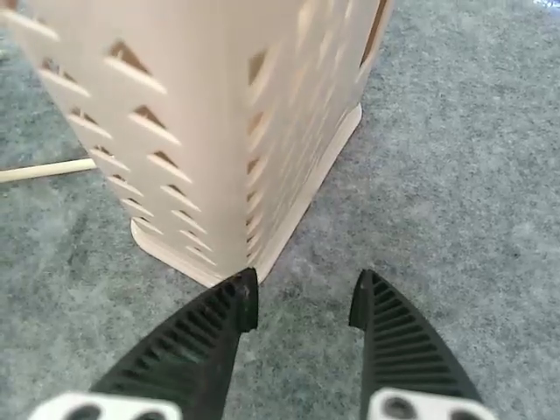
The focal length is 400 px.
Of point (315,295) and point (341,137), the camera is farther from point (341,137).
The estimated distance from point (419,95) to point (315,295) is thirteen centimetres.
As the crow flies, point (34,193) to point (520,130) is twenty-five centimetres.
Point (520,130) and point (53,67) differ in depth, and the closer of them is point (53,67).
